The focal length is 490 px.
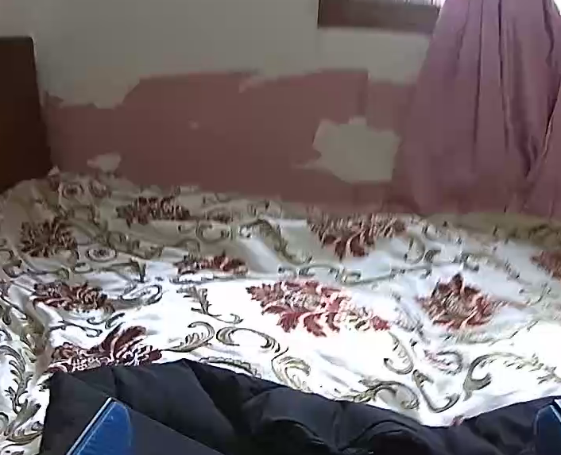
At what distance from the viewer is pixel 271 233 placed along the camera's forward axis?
96.1 centimetres

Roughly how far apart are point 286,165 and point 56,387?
3.218ft

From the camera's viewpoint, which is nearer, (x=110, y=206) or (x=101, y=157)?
(x=110, y=206)

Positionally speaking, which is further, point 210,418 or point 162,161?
point 162,161

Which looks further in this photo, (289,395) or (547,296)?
(547,296)

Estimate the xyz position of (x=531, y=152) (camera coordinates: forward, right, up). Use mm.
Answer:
(1052, 597, 188)

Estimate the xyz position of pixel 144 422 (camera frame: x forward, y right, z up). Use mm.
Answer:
(329, -103, -141)

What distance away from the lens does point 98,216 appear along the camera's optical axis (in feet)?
3.547

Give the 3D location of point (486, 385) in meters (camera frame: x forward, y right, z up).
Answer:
(0.509, 0.237, -0.183)

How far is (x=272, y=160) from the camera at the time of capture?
4.155 feet

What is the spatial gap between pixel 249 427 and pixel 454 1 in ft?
3.445

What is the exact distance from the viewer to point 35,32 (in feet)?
4.230

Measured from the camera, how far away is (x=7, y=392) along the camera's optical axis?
53.9 centimetres

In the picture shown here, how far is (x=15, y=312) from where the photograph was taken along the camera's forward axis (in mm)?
727

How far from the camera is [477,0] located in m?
0.987

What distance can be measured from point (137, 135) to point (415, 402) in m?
1.090

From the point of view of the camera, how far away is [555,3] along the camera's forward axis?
38.58 inches

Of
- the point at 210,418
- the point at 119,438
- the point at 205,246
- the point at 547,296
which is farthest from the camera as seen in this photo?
the point at 205,246

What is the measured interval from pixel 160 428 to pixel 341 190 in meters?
0.978

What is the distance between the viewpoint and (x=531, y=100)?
3.310 feet

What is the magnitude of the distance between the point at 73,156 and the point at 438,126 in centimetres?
104.5

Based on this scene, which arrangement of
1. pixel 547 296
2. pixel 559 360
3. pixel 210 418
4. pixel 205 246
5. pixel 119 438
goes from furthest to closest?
pixel 205 246 → pixel 547 296 → pixel 559 360 → pixel 210 418 → pixel 119 438

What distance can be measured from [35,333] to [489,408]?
648 mm
